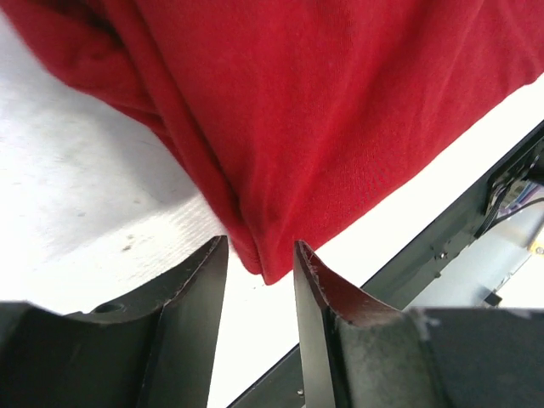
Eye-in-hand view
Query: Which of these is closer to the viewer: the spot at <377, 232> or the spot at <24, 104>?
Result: The spot at <24, 104>
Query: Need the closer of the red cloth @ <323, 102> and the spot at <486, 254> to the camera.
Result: The red cloth @ <323, 102>
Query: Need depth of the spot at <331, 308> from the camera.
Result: 7.3cm
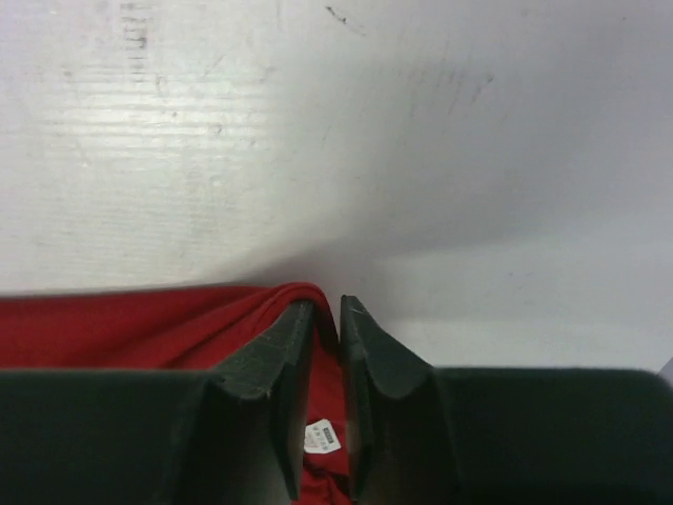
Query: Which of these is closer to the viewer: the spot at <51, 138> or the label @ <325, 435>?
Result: The spot at <51, 138>
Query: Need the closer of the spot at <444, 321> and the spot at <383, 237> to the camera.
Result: The spot at <383, 237>
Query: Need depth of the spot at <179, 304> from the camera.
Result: 16.3cm
